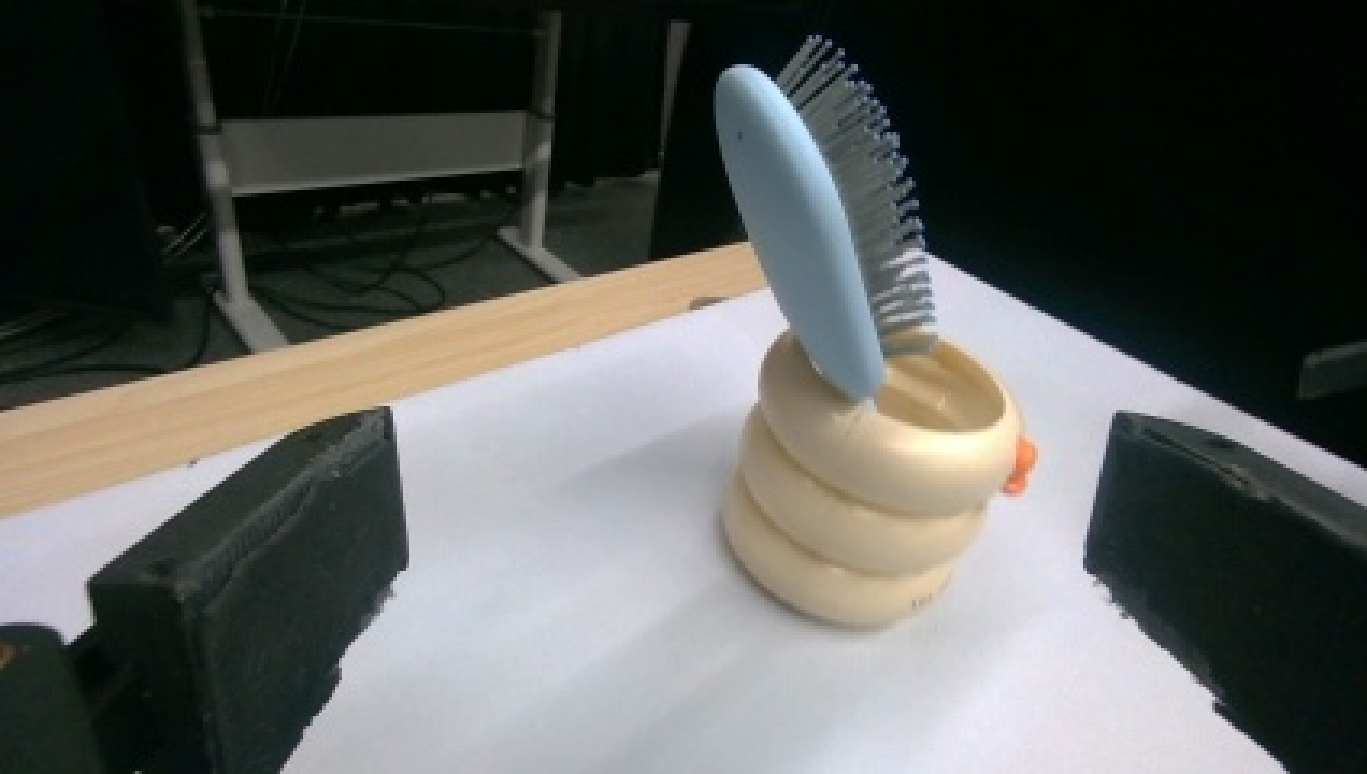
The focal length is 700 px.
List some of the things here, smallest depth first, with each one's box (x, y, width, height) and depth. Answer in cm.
- blue hair brush: [716, 35, 222, 368], 17.3 cm
- cream ribbed cup: [722, 332, 300, 294], 25.0 cm
- white metal stand: [181, 0, 399, 352], 134.9 cm

